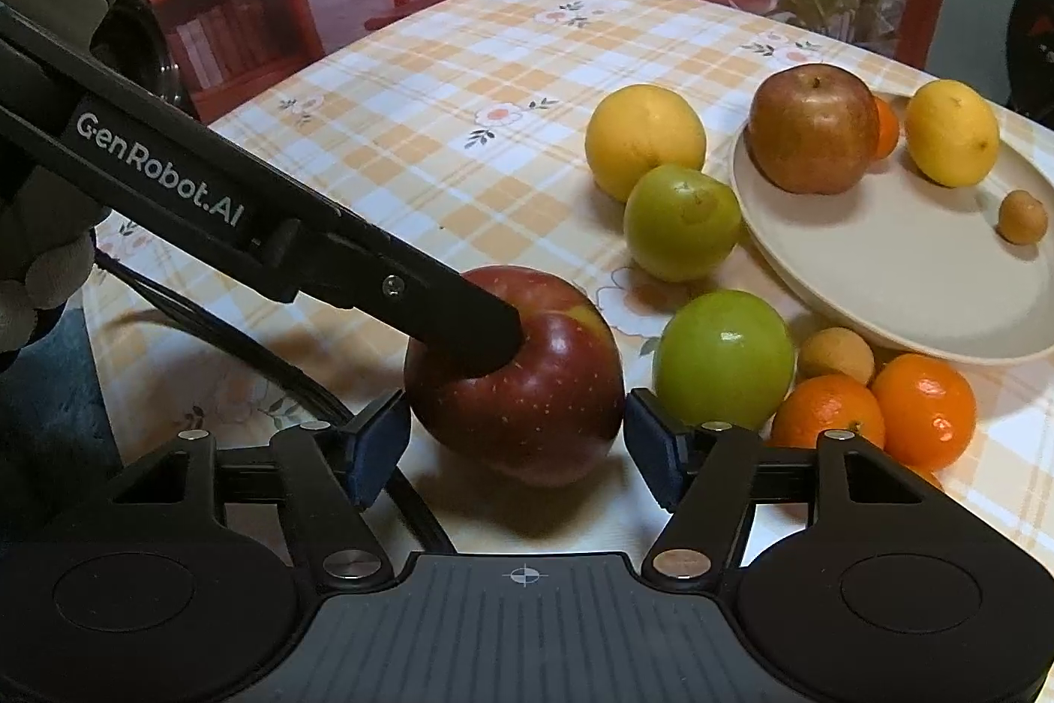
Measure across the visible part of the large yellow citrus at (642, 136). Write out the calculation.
Physical size ≈ 5.5 cm
Edge pixels: (586, 162), (696, 113)
Size in pixels = √((696 - 586)² + (162 - 113)²) = 120 px
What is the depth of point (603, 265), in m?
0.243
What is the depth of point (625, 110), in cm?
23.8
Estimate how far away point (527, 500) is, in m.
0.172
